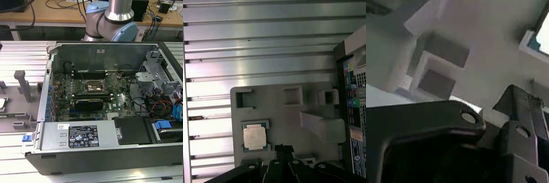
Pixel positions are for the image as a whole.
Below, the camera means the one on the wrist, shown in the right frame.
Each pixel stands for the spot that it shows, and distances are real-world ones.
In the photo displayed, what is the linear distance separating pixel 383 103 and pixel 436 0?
134 mm

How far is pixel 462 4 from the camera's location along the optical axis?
0.293 meters

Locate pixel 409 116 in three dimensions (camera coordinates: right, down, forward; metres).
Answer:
(-0.013, 0.007, 0.101)

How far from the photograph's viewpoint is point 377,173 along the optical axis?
0.248 feet

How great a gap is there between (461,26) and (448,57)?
3.4cm

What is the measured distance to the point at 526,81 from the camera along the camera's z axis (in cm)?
31.3

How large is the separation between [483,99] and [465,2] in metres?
0.088

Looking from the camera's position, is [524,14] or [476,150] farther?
[524,14]

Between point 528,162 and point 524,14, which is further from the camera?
point 524,14

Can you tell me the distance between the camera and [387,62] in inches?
6.73

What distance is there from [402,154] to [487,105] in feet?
0.782

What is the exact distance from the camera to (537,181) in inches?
3.58

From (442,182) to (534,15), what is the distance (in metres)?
0.210

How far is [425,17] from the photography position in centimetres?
24.4

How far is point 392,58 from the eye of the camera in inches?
6.69

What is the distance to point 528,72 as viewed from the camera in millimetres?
309

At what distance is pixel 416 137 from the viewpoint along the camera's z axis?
9.5 centimetres

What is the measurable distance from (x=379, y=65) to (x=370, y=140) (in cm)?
9.2

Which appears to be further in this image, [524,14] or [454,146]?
[524,14]

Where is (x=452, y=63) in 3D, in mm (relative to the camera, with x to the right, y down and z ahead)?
(-4, -21, 276)

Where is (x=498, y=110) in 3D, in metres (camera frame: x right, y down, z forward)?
(0.018, 0.008, 0.153)
